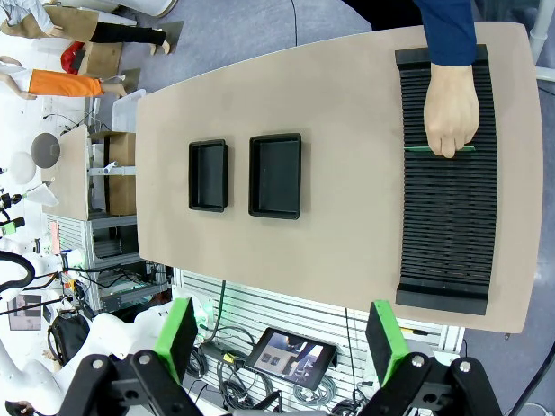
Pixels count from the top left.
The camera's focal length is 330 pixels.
| sensor-to-spot at pixel <314, 173> distance | 0.701 m |
| depth reading for the spot at pixel <218, 208> | 0.842 m |
| depth of the spot at pixel <109, 248> | 2.444 m |
| the spot at pixel <18, 330> z distance from camera | 2.136 m |
| the spot at pixel <49, 195> depth from viewpoint | 1.685 m |
